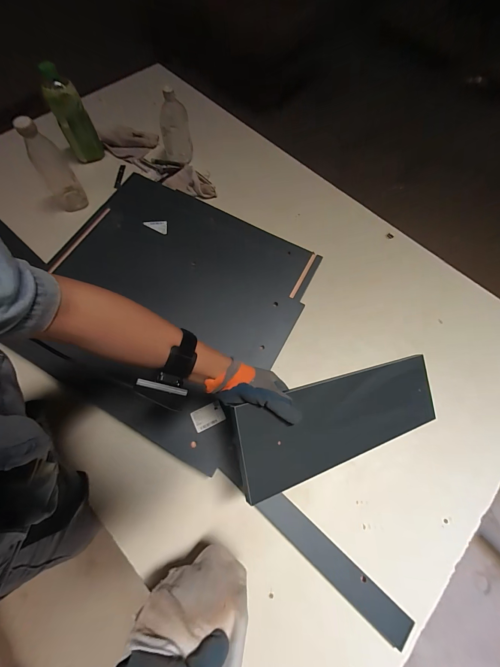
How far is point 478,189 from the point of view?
4.263ft

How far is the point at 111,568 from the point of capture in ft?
3.763

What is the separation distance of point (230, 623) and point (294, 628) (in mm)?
216

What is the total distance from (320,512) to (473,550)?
1135 mm

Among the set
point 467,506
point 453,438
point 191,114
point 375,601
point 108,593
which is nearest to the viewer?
point 375,601

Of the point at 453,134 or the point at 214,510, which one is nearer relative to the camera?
the point at 214,510

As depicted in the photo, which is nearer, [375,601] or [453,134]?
[375,601]

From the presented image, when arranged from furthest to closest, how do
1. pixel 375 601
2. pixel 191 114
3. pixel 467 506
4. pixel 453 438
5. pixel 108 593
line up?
1. pixel 108 593
2. pixel 191 114
3. pixel 453 438
4. pixel 467 506
5. pixel 375 601

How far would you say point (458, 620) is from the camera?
1081mm

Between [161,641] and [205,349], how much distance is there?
0.339 metres

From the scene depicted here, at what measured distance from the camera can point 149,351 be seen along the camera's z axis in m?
0.340

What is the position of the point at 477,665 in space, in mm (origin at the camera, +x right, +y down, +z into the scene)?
(820, 1194, 1012)

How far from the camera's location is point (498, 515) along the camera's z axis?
3.874 feet

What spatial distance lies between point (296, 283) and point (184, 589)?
22.73 inches

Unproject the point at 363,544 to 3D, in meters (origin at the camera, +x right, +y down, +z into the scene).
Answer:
(0.213, 0.396, 0.526)

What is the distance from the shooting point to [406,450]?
2.018 feet

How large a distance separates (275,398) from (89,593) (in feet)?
4.323

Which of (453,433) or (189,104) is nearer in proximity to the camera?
(453,433)

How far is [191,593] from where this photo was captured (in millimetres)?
381

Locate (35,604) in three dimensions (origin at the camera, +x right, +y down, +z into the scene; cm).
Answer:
(-79.0, 99.5, 103.4)

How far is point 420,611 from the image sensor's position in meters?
0.496

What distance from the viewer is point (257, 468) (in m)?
0.422

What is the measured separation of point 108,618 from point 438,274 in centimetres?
162.6
